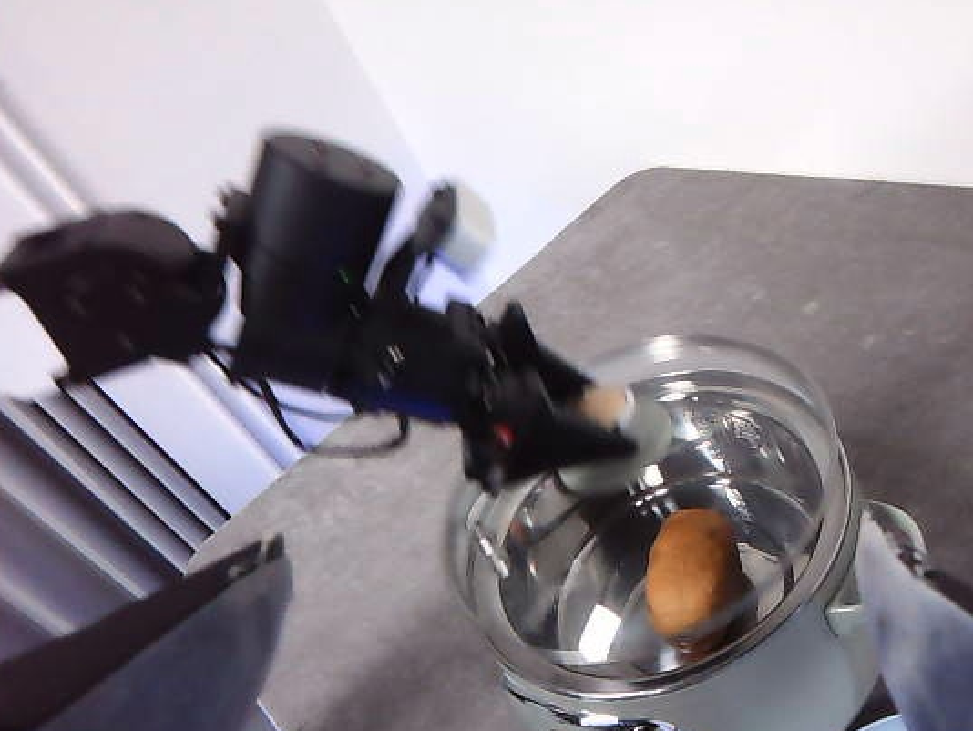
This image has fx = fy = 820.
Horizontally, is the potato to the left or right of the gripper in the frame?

right

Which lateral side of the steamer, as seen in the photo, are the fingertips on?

left

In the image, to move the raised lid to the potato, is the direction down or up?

down

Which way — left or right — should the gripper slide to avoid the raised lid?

left

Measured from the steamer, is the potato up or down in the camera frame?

up

